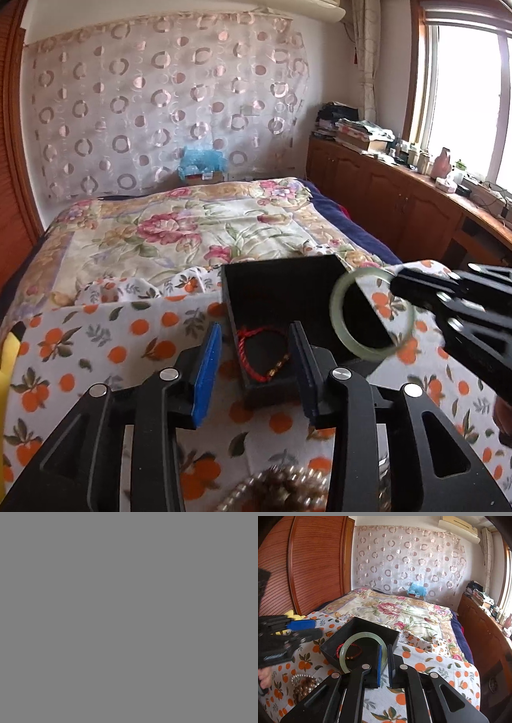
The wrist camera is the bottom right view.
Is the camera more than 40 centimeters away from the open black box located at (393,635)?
no
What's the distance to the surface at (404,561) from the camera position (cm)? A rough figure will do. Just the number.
158
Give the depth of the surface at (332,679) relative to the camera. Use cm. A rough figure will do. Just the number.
6
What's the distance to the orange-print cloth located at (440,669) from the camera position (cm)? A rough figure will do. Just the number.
20
